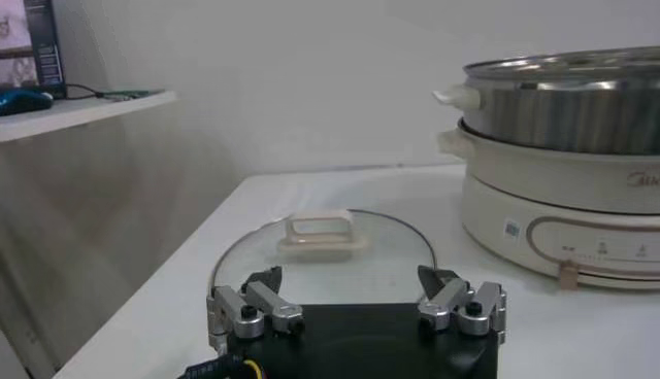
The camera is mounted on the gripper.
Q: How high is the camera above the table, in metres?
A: 0.249
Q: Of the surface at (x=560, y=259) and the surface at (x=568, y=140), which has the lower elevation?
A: surface at (x=560, y=259)
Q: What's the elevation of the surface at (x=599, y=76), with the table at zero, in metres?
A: 0.213
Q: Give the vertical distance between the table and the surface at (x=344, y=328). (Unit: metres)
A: 0.151
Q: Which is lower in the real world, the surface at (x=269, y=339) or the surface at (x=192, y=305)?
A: surface at (x=192, y=305)
